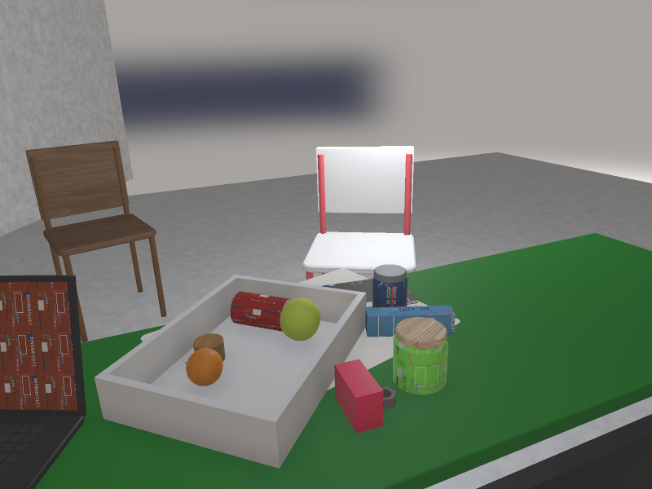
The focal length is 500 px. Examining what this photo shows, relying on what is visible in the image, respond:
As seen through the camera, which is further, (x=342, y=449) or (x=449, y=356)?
(x=449, y=356)

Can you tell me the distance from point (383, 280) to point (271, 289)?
0.784 feet

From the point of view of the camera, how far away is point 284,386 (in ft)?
2.69

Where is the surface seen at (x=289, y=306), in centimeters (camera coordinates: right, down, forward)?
(-6.7, 11.4, 91.0)

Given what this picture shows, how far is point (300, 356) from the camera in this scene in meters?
0.90

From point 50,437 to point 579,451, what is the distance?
0.69 m

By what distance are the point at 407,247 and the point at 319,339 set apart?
118.0cm

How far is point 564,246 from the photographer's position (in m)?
1.40

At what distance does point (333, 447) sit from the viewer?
690 mm

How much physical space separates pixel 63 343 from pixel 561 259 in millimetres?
1165

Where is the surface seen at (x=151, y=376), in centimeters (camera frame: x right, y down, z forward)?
(-29.4, 22.2, 83.7)

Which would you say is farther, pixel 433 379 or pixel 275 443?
pixel 433 379

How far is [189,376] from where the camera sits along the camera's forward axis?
0.80 m

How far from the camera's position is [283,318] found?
2.978 ft

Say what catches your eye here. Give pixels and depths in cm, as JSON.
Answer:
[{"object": "box", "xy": [392, 315], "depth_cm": 94.9}, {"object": "block", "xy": [359, 395], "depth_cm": 69.8}, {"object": "jar", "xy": [420, 355], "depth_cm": 76.2}]

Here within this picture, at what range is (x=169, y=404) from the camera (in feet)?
2.28

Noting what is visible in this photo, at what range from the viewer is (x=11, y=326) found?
740 mm

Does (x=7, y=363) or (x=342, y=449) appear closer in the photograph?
(x=342, y=449)
